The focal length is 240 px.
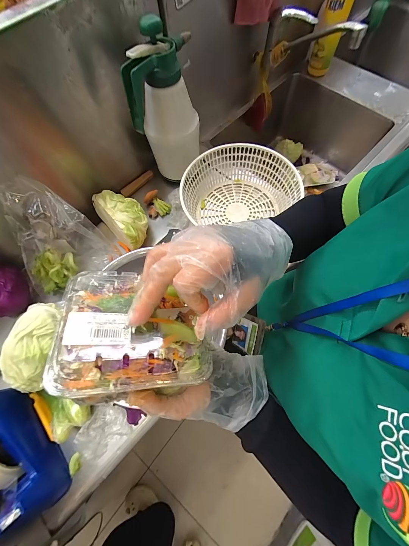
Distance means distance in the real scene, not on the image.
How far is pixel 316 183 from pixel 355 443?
0.96 m

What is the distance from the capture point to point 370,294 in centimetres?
20.9

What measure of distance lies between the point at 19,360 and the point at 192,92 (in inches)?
31.46

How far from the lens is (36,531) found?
386 mm

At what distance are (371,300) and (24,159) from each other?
0.94 metres

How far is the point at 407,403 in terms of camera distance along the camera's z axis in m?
0.17

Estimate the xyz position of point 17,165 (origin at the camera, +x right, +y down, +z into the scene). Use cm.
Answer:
(-56.2, -32.5, 72.2)

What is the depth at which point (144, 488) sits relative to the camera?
1.06 metres

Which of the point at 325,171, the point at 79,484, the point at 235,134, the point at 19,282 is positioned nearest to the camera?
the point at 79,484

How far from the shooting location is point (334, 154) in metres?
0.98

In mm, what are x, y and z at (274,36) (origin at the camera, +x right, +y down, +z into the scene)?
(179, -600, 610)

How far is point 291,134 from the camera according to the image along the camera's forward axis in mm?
1041

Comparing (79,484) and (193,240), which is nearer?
(193,240)

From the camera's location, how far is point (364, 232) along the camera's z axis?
0.25 metres

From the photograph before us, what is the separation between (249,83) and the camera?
766mm

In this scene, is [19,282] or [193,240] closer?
[193,240]

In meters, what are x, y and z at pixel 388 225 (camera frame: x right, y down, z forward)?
(0.181, -0.047, 0.236)

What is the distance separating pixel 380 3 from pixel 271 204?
103.9 cm

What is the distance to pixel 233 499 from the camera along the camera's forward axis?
108.1cm

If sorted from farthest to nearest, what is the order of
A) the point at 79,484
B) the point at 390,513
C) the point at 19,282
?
the point at 19,282 > the point at 79,484 > the point at 390,513

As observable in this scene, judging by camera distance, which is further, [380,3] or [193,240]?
[380,3]

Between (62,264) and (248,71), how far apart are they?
0.76m

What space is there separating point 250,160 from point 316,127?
0.64 m
